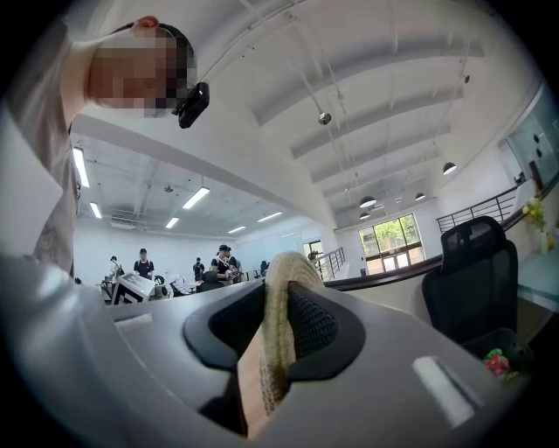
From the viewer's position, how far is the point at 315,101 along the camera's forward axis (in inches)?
58.17

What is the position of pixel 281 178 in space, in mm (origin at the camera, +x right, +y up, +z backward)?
(79, 776, -2472)

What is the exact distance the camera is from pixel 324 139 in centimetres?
298.7

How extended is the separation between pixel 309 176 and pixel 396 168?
3730 mm

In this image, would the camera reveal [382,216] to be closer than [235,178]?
No

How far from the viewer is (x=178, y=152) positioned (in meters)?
0.935

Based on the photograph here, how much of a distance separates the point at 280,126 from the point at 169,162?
2.431m

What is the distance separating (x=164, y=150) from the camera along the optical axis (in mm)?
855

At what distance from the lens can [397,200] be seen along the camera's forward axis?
200.38 inches

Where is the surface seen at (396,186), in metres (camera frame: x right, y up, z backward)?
(5.811, 1.593, -5.090)

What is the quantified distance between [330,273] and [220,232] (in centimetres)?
569.4

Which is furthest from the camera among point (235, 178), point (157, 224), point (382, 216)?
point (382, 216)

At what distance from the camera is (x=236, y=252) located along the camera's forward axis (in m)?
6.711

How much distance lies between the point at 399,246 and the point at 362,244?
1.930m

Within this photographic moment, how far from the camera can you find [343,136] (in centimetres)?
280.6

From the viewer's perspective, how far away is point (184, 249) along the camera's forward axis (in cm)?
537.0

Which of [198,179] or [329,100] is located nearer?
[329,100]
